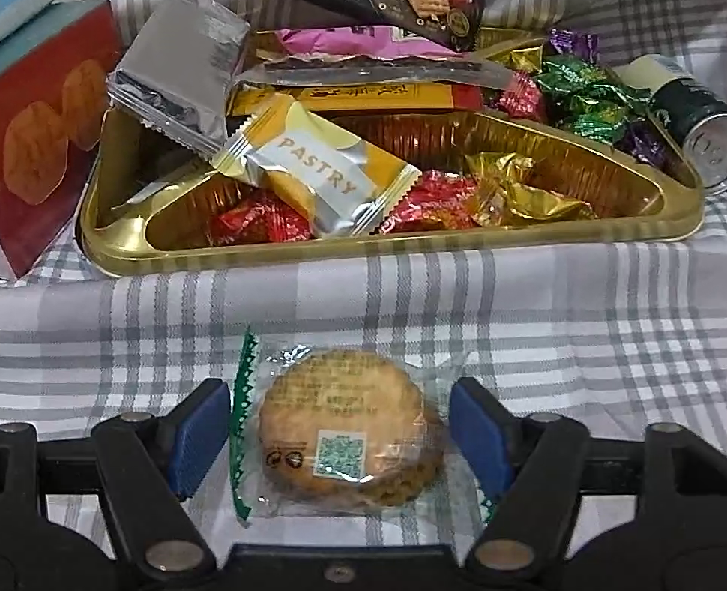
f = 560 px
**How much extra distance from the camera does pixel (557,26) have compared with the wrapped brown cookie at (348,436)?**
Approx. 17.2 centimetres.

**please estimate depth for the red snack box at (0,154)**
Approx. 20.9 centimetres.

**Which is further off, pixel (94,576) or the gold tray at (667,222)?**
The gold tray at (667,222).

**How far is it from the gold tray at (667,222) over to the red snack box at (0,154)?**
Approx. 30.2 centimetres.

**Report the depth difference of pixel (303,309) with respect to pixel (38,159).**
Approx. -3.8 centimetres.

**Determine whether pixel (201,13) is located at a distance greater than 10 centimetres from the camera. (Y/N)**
Y.

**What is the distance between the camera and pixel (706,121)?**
Approx. 25.4 centimetres.

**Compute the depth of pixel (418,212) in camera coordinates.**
Approx. 22.5 centimetres.

